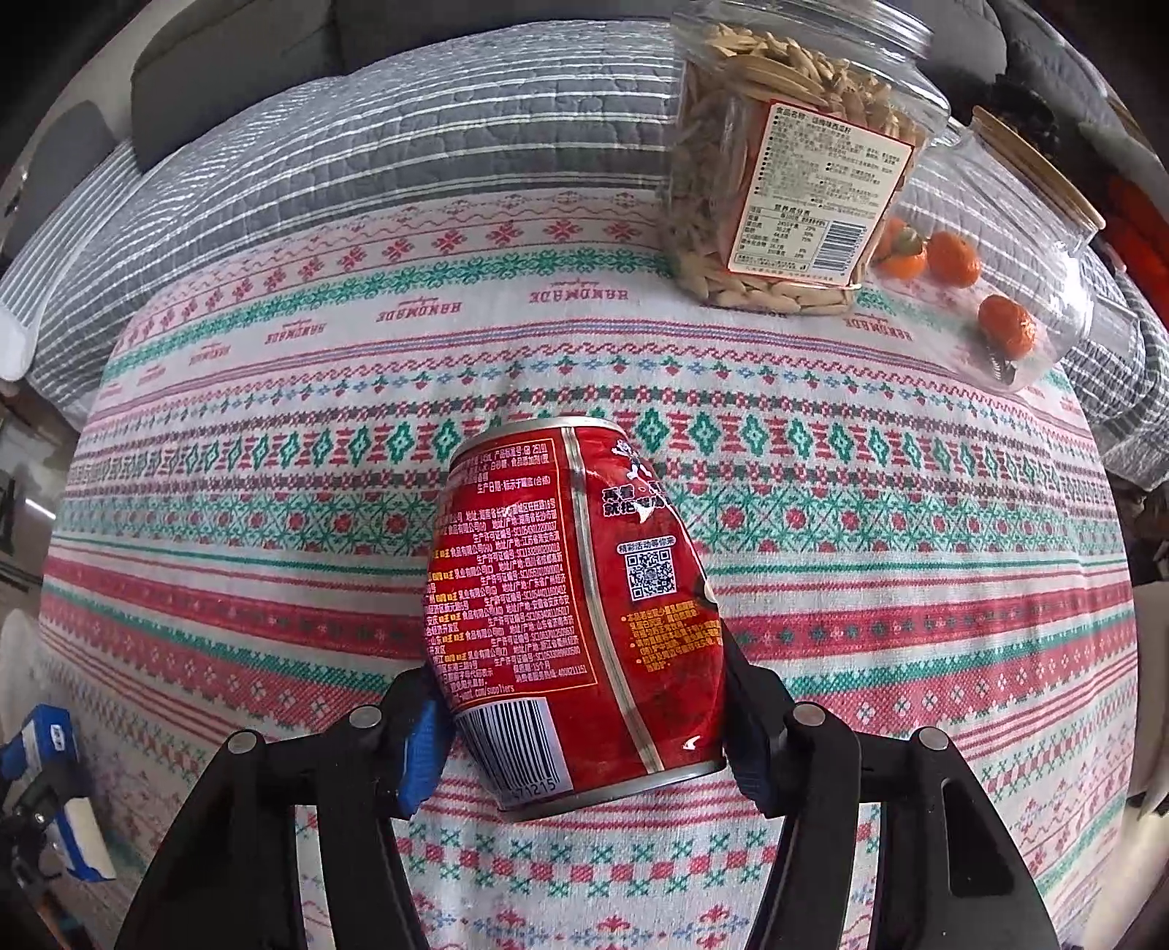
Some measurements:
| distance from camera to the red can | 8.3 cm |
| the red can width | 6.1 cm |
